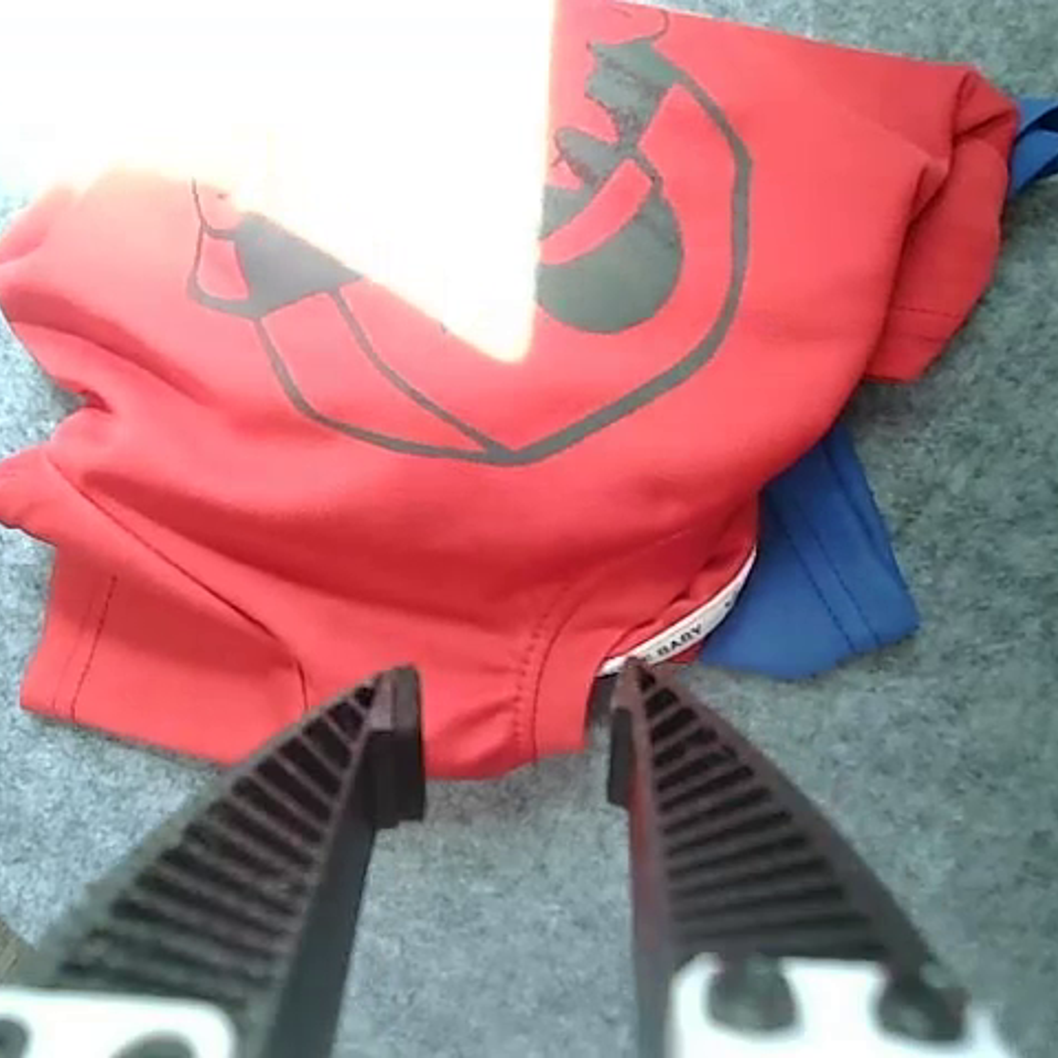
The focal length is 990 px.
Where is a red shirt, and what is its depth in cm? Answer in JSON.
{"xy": [437, 505], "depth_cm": 21.8}
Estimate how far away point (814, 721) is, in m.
0.259
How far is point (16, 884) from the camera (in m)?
0.298
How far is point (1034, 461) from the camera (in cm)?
25.1
